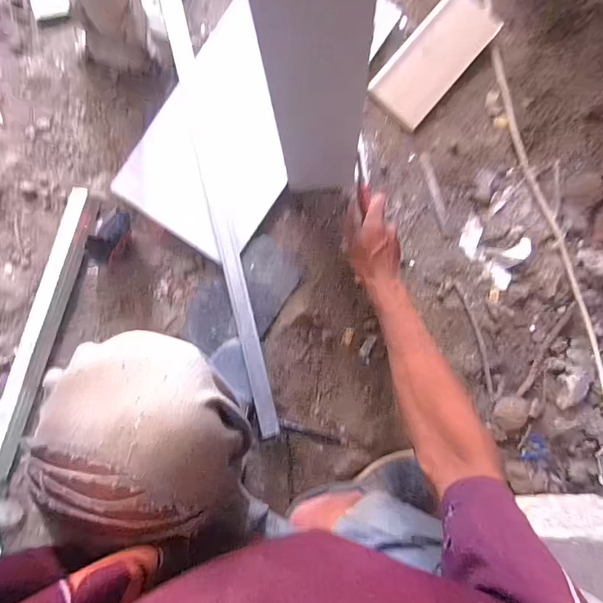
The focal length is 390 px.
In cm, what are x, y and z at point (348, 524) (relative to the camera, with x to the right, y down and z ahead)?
(6.1, 29.1, 52.0)

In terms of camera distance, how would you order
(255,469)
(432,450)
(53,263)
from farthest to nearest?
(255,469)
(53,263)
(432,450)

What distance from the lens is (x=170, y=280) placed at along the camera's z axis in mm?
620

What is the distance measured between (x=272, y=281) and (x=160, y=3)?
45.0 centimetres

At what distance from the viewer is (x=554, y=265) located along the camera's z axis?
2.138 feet

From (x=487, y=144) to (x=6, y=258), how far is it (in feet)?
2.645

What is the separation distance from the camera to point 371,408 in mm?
653

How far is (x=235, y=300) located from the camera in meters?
0.586

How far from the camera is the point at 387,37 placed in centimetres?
61.2

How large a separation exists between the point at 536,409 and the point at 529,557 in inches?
18.16

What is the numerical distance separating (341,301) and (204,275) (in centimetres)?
22.6

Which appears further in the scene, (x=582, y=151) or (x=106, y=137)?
(x=582, y=151)

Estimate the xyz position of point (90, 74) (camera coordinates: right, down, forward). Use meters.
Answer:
(-0.333, -0.360, 0.590)

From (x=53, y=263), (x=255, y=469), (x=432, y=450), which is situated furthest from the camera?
(x=255, y=469)

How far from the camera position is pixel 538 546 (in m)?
0.292

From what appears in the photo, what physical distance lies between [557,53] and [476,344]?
51.6cm

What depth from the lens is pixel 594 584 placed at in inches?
19.08

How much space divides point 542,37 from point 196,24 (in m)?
0.581

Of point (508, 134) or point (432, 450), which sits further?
point (508, 134)

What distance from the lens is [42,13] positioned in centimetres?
58.9

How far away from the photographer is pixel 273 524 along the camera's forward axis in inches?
19.29

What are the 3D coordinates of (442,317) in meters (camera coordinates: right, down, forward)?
(0.235, 0.026, 0.653)

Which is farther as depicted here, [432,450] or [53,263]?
[53,263]
